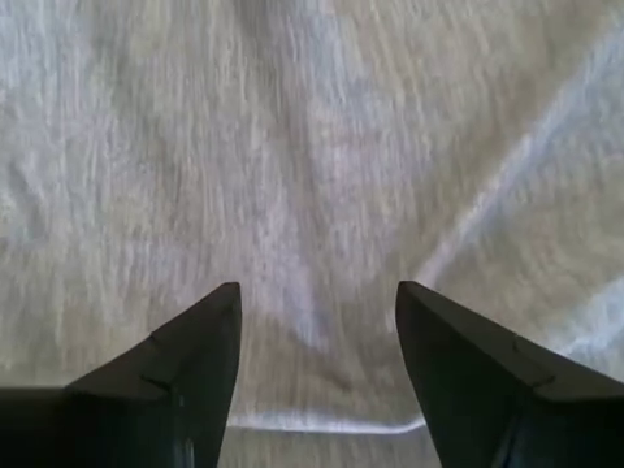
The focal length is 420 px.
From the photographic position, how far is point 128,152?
0.14m

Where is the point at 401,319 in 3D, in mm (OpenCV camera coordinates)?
(23, 22, 110)

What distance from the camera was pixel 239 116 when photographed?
13.7cm

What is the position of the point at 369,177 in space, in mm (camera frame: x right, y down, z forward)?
(18, -18, 134)

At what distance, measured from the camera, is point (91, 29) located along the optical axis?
0.14 m

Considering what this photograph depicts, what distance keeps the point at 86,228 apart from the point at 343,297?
0.295 ft

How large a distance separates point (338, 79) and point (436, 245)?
0.199ft

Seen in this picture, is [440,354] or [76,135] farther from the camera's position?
[76,135]

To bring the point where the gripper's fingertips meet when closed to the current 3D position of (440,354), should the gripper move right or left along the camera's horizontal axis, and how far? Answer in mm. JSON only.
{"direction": "right", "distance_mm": 24}

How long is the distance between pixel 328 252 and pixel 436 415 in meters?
0.06

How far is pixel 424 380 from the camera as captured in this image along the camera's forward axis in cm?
9.6

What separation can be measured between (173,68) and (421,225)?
9.8cm

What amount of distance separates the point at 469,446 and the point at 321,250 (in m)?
0.07

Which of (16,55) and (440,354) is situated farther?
(16,55)

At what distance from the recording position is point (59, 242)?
138 millimetres

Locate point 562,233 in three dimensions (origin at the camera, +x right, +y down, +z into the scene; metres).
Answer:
(0.075, 0.000, 0.131)

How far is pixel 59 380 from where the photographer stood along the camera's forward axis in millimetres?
134

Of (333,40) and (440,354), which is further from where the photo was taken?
(333,40)

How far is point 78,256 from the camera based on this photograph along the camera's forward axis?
138 mm

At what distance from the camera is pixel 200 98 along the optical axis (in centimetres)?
13.8

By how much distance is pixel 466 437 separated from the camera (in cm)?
7.8

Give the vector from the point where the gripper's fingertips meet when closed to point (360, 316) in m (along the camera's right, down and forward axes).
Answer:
(0.013, 0.007, 0.022)

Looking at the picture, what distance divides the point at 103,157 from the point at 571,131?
0.15 m

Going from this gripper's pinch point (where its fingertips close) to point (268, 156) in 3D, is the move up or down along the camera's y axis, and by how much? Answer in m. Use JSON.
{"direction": "up", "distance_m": 0.044}

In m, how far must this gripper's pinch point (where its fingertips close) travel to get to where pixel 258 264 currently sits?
0.03
